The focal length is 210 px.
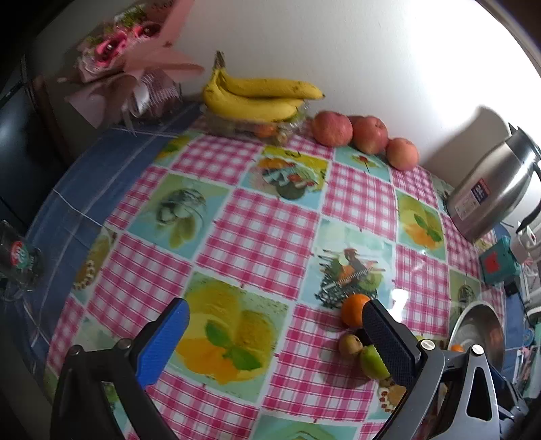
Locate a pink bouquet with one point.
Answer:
[135,44]

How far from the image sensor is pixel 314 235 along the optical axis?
10.09 inches

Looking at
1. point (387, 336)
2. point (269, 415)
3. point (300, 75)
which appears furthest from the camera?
point (300, 75)

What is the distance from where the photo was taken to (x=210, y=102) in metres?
0.280

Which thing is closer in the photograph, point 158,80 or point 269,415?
point 269,415

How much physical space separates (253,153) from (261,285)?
21.4cm

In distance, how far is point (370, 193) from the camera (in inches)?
11.83

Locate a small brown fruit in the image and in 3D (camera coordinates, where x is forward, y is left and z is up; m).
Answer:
(350, 344), at (0.177, -0.076, -0.105)

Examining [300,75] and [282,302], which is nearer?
[282,302]

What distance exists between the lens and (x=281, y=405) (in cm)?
15.8

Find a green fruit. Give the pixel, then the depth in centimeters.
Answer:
(372,362), 15.5 centimeters

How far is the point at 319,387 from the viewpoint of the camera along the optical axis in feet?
0.560

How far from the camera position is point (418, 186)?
34.2 cm

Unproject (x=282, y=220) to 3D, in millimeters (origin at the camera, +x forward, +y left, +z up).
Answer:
(262, -11, 23)

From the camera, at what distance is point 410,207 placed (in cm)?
30.1

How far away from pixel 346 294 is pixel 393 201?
0.185 meters

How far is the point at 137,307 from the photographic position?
18.9 centimetres

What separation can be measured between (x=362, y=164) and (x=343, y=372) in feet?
1.095

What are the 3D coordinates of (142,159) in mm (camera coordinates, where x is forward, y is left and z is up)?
(299, 237, 142)

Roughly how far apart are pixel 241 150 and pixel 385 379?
38.7 centimetres
